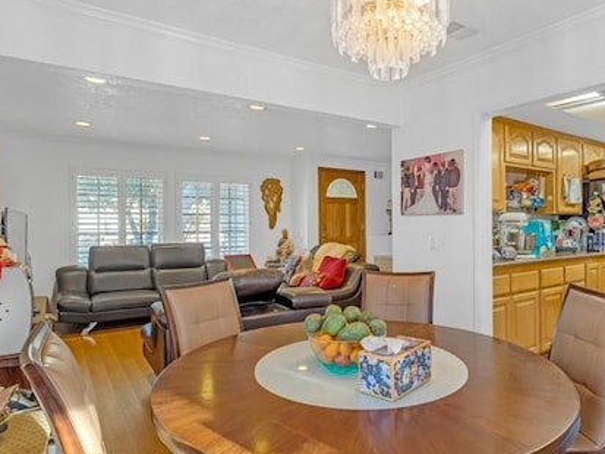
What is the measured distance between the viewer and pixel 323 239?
8013mm

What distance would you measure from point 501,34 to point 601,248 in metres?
3.08

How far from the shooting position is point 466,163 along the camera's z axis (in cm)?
309

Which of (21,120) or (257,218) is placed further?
(257,218)

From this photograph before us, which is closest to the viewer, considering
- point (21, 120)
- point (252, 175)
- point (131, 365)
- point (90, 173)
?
point (131, 365)

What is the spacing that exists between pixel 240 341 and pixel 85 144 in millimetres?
5717

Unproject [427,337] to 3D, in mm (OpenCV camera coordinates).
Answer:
(560, 493, 1895)

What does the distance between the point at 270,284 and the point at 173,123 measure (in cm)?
283

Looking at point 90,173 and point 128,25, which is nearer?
point 128,25

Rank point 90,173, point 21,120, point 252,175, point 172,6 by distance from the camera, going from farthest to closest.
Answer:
1. point 252,175
2. point 90,173
3. point 21,120
4. point 172,6

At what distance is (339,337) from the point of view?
1.47 metres

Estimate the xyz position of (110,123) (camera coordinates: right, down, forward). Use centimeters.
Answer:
(-226, -123, 537)

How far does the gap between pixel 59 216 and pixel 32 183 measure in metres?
0.54

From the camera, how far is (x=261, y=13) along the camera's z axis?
8.05ft

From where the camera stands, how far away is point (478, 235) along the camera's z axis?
3.04 metres

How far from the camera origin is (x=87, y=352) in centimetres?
447

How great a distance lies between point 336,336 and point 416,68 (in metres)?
2.51

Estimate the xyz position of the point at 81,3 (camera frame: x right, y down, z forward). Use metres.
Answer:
(-1.17, -1.19, 2.42)

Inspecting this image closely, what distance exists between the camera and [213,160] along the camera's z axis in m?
7.53

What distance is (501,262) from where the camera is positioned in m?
3.33

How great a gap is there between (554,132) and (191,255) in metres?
4.85

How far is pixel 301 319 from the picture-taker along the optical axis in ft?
11.2

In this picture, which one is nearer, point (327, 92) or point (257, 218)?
point (327, 92)
